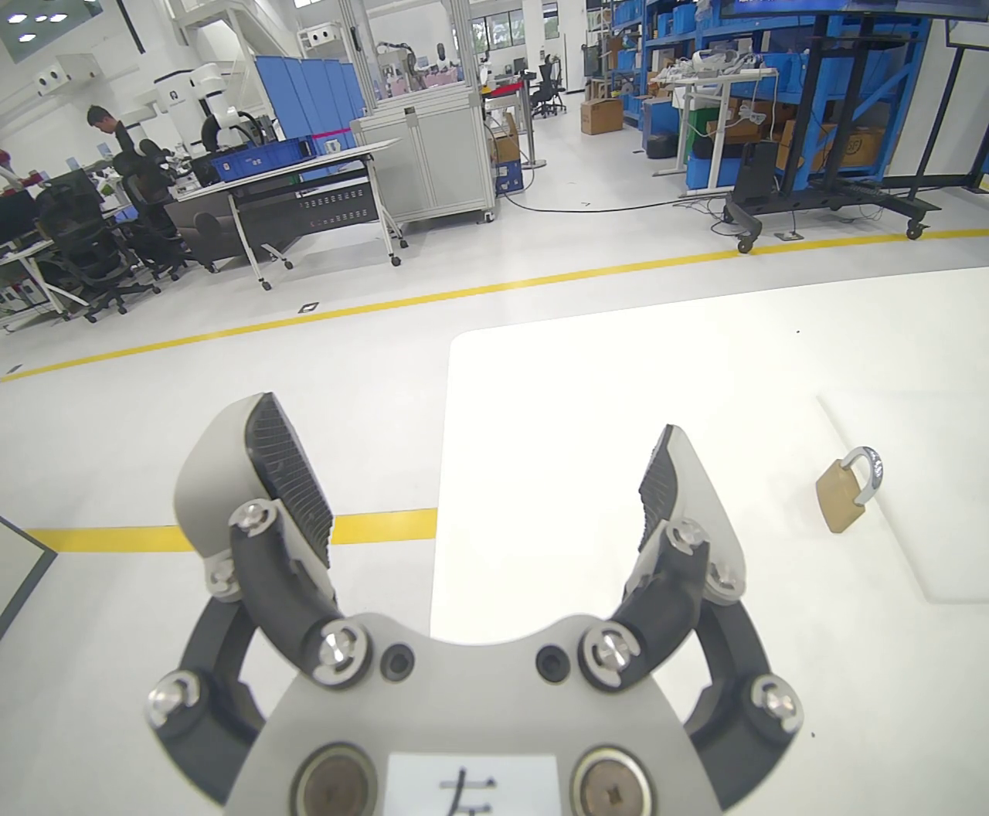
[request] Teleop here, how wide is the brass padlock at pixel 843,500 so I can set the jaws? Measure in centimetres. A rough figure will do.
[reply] 3
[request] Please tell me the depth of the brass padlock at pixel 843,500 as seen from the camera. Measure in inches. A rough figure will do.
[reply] 10
